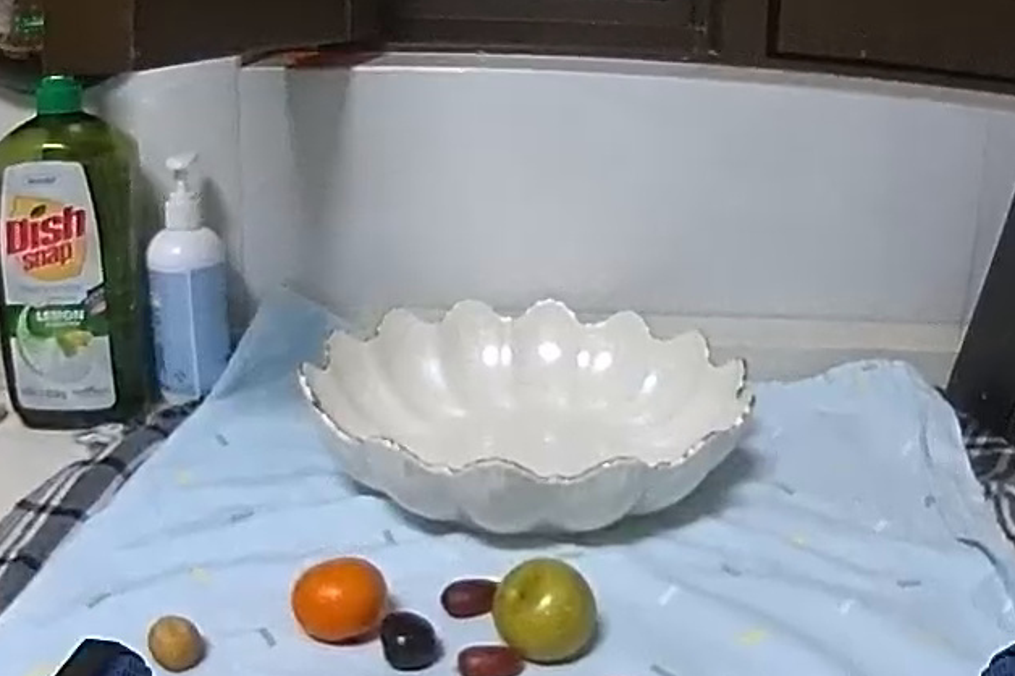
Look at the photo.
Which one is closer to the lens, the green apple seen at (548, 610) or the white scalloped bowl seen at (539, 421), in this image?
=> the green apple
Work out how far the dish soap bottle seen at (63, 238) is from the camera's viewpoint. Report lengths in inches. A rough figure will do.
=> ~24 in
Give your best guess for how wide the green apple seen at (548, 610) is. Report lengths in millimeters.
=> ~48 mm
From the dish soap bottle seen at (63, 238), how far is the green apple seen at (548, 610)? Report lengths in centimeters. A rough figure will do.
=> ~42 cm
